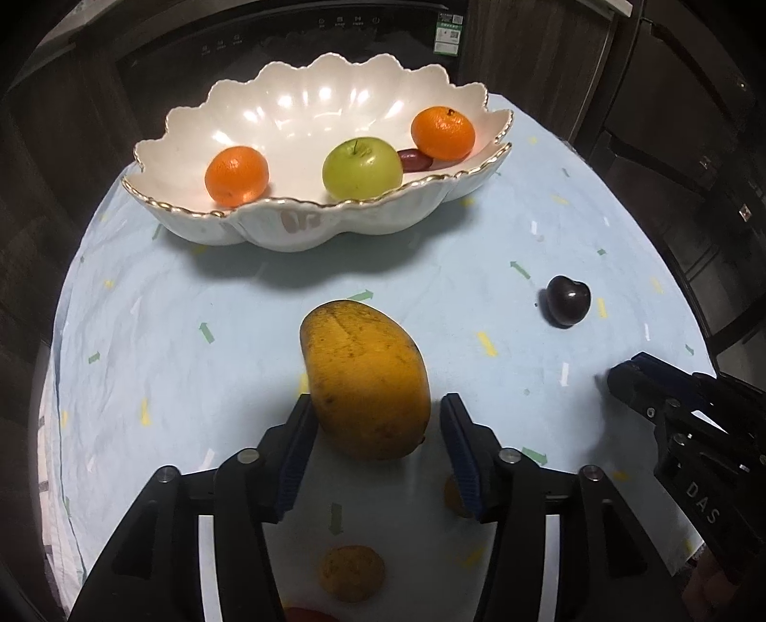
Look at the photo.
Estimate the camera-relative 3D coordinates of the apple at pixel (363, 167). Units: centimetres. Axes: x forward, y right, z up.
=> (14.5, -0.9, 8.6)
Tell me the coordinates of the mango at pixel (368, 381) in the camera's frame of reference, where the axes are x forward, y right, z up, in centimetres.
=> (10.3, -0.4, -2.0)
